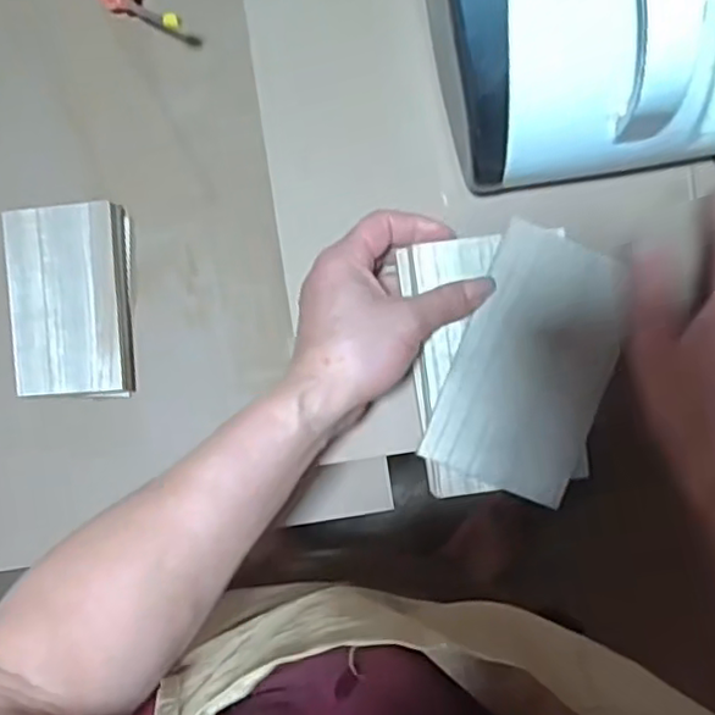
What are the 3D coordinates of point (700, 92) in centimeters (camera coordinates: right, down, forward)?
(17.8, -13.3, 45.1)

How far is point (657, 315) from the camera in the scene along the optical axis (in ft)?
1.497

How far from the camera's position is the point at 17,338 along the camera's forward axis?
26.12 inches

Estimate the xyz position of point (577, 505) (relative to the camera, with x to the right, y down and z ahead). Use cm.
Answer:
(35.4, 25.2, 125.8)

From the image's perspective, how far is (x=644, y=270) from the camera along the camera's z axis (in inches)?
18.49

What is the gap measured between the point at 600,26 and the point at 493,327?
0.534 ft

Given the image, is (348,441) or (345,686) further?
(348,441)

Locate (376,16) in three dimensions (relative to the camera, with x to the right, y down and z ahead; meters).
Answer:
(0.008, -0.223, 0.569)

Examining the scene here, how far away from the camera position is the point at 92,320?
660 mm

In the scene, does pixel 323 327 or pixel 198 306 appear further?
pixel 198 306

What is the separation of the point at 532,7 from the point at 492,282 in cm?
14.6

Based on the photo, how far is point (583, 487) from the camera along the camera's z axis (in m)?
1.256

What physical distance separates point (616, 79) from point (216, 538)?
0.319 m

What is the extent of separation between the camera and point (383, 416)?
0.530 meters

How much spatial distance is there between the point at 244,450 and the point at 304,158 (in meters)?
0.244

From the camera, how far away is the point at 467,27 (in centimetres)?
43.7

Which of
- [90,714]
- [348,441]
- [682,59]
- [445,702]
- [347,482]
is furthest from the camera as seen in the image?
[347,482]

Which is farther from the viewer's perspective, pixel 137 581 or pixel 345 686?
pixel 137 581

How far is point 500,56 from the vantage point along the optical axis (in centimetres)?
43.6

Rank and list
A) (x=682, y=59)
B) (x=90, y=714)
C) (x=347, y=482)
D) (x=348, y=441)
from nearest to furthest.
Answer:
(x=90, y=714) < (x=682, y=59) < (x=348, y=441) < (x=347, y=482)

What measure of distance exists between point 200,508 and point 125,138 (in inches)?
17.55

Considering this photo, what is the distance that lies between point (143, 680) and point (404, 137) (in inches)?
15.52

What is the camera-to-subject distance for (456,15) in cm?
43.6
